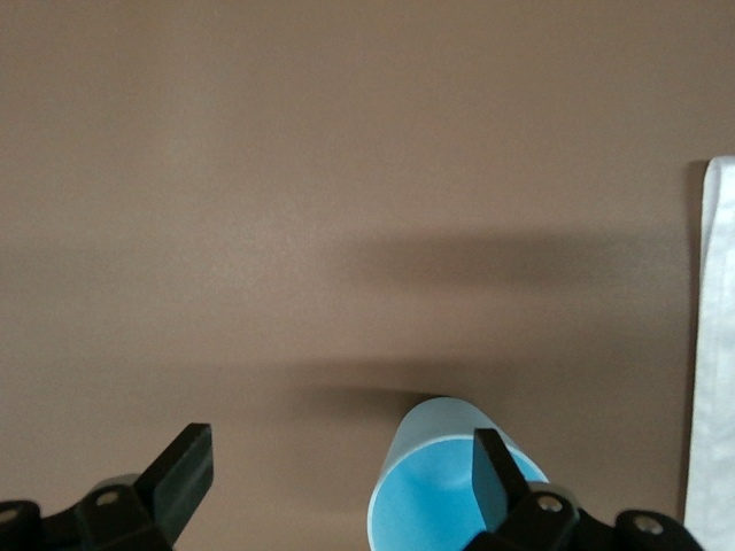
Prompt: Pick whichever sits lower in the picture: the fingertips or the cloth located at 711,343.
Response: In the picture, the fingertips appear lower than the cloth located at 711,343.

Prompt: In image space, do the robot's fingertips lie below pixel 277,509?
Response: No.

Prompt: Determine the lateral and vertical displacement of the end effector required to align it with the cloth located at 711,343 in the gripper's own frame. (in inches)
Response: Move the gripper 7.8 inches right and 0.8 inches up.

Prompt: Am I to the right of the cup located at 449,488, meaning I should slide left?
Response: No

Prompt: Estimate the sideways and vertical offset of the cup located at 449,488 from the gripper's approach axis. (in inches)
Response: The sideways and vertical offset from the gripper's axis to the cup located at 449,488 is 2.2 inches right and 2.6 inches down.

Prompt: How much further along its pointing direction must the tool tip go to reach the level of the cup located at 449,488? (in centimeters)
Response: 8.6 centimeters.

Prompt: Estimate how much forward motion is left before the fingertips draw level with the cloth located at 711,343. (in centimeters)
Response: 8.0 centimeters in the pointing direction.

